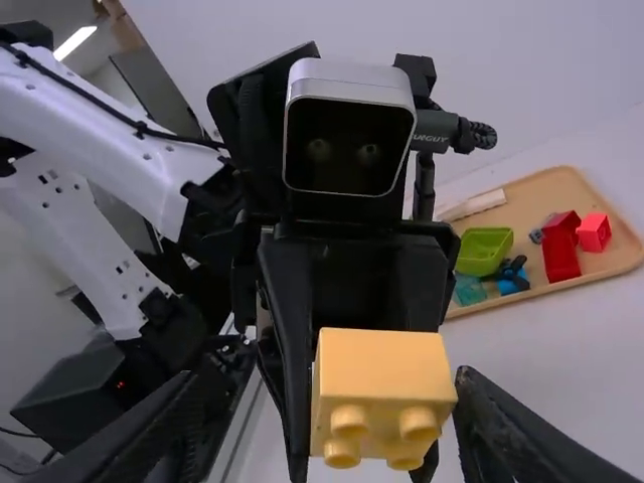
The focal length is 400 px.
Please report the distance between the lens and the spot at pixel x=385, y=453. Report lengths in centimeters.
10.2 centimeters

From the spot at pixel x=380, y=88, how far is the spot at pixel x=522, y=205? Report lengths in centimeters.
53.7 centimeters

Is the spot at pixel x=215, y=403 more distant from the camera than 110 centimeters?
No

Next: the spot at pixel x=522, y=205 or the spot at pixel x=380, y=88, which is closer to the camera?
The spot at pixel x=380, y=88

Camera-to-spot at pixel x=426, y=433 range? Report lengths in centimeters.
9.1 centimeters

